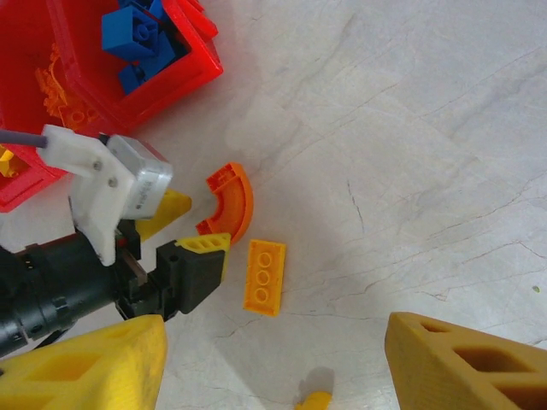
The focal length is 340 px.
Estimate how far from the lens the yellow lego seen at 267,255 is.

About 29.8 cm from the camera.

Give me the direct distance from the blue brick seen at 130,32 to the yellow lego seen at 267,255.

About 23.1 cm.

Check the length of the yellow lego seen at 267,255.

Probably 6.4 cm.

